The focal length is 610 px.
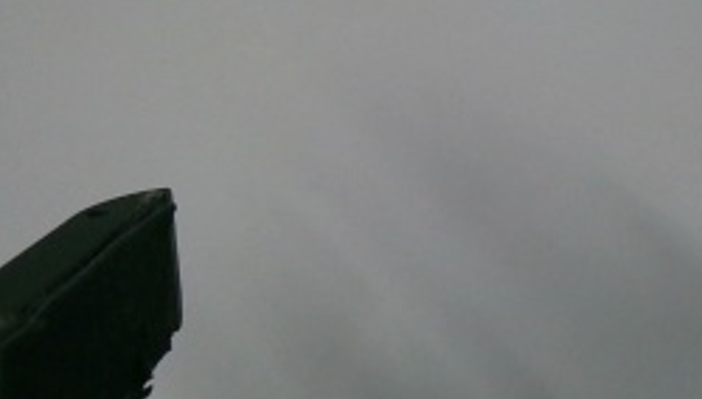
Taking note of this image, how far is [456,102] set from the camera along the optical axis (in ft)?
0.61

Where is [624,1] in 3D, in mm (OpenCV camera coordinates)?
(95, -69, 199)

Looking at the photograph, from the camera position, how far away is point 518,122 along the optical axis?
17.9 cm

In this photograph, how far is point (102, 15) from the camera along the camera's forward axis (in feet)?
0.77

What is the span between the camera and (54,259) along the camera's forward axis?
75 millimetres

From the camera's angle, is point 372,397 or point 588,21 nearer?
point 372,397

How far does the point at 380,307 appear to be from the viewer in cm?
15.5

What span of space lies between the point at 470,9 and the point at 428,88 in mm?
39

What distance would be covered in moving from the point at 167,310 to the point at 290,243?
0.08 meters

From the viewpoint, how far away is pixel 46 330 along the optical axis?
0.219 ft

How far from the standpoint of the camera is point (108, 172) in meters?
0.19

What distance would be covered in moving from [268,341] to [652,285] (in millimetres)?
96

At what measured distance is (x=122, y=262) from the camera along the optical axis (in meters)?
0.08

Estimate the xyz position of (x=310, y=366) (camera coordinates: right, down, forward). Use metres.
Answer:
(-0.009, 0.040, 0.150)

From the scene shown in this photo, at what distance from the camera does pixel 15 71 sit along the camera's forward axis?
223mm

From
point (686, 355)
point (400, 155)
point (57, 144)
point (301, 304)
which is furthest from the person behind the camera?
point (57, 144)

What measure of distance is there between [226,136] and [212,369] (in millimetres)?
73

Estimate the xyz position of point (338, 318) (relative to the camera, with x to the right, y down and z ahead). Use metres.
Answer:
(-0.003, 0.029, 0.155)

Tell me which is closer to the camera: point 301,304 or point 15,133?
point 301,304

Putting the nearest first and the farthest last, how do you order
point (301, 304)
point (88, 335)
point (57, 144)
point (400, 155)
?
point (88, 335)
point (301, 304)
point (400, 155)
point (57, 144)

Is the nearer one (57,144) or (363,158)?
(363,158)

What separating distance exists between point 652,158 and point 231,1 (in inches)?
6.18

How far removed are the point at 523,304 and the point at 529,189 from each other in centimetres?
3.4
